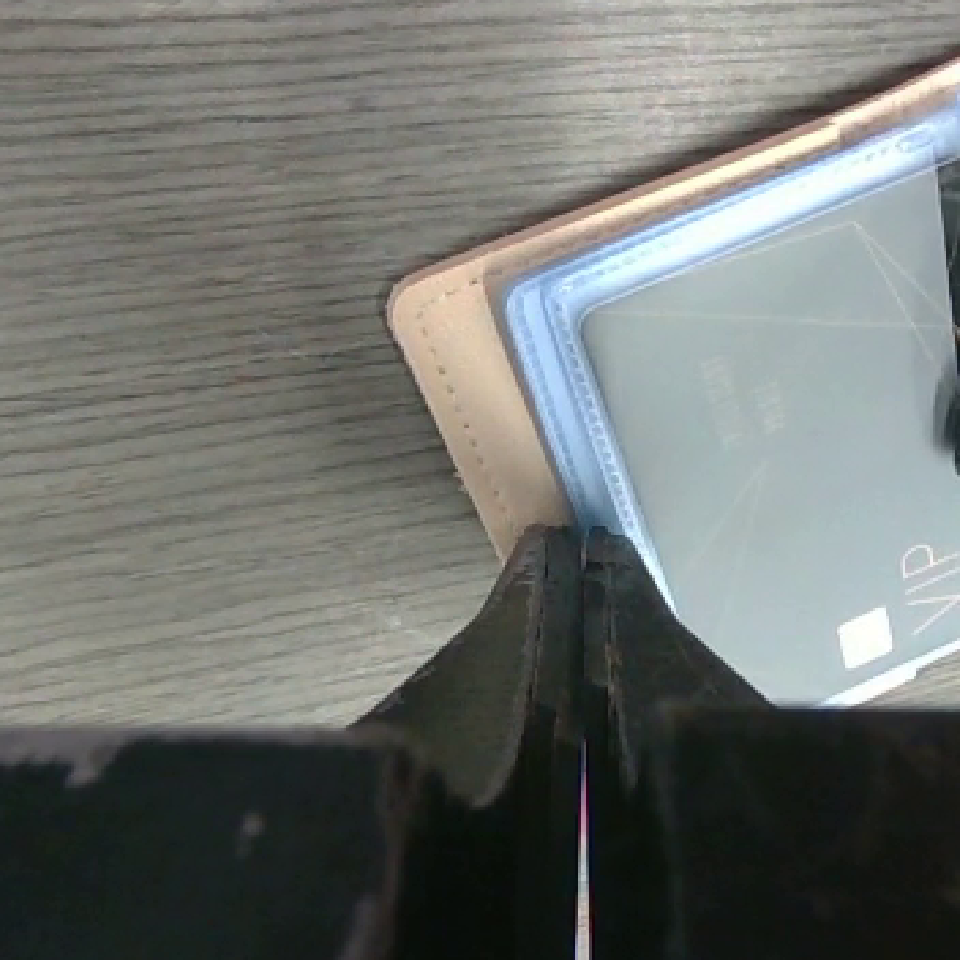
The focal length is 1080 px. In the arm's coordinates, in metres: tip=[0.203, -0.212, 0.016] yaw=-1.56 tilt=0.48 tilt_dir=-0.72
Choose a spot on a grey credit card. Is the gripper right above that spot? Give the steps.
Grey credit card: at (778, 377)
Where the gripper would land: (566, 532)
Gap right in the image ~ 0.027 m
Gap up in the image ~ 0.025 m
Image right, in the arm's axes = (cos(yaw), sin(yaw)) = (cos(-1.56), sin(-1.56)) = (0.011, -1.000)
Image up, in the arm's axes = (-sin(yaw), cos(yaw)) = (1.000, 0.011)
Move = gap right * image right + gap up * image up = 0.027 * (0.011, -1.000) + 0.025 * (1.000, 0.011) = (0.025, -0.027) m
Target = tip + move = (0.203, -0.212) + (0.025, -0.027) = (0.228, -0.239) m
Distance to move = sqrt(0.025**2 + (-0.027)**2) = 0.037 m
Lined up (within 0.02 m)? 0.037 >= 0.02, so no
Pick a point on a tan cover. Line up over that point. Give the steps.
Tan cover: at (445, 320)
Where the gripper would land: (566, 532)
Gap right in the image ~ -0.016 m
Gap up in the image ~ 0.037 m
Image right, in the arm's axes = (cos(yaw), sin(yaw)) = (cos(-1.56), sin(-1.56)) = (0.011, -1.000)
Image up, in the arm's axes = (-sin(yaw), cos(yaw)) = (1.000, 0.011)
Move = gap right * image right + gap up * image up = -0.016 * (0.011, -1.000) + 0.037 * (1.000, 0.011) = (0.037, 0.016) m
Target = tip + move = (0.203, -0.212) + (0.037, 0.016) = (0.240, -0.196) m
Distance to move = sqrt(0.037**2 + 0.016**2) = 0.040 m
Lined up to begin with (within 0.02 m)? 0.040 >= 0.02, so no
